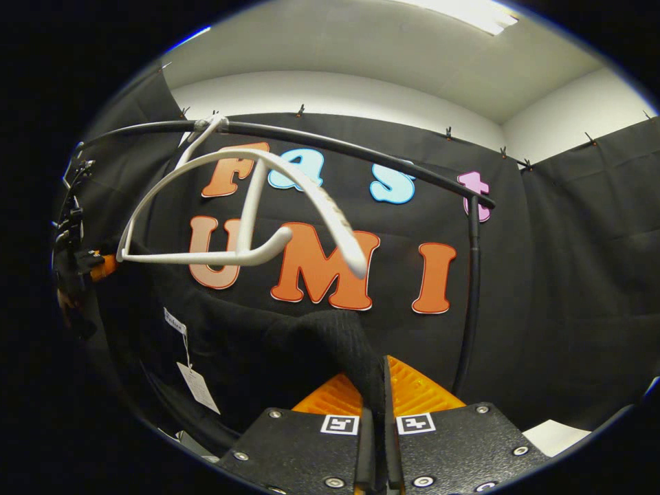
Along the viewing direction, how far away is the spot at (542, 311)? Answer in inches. approximately 23.2 inches
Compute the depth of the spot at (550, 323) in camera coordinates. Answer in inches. approximately 21.0 inches
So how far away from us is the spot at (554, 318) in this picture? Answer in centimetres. approximately 51.9 centimetres
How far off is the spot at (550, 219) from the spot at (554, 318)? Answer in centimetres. approximately 52.4 centimetres
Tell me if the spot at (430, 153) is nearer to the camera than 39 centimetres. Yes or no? no
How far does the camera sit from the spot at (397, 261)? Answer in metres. approximately 0.775 metres
